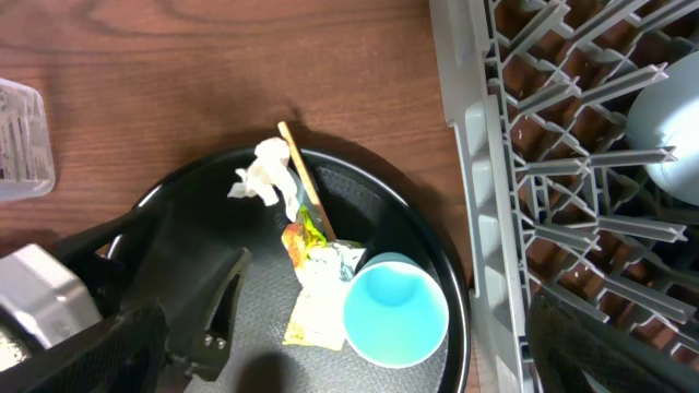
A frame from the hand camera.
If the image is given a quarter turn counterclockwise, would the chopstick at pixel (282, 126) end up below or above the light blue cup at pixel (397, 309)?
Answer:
below
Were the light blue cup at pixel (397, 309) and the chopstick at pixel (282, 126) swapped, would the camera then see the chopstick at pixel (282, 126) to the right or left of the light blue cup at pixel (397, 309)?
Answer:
right
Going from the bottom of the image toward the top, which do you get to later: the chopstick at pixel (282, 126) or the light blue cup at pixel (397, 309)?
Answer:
the chopstick
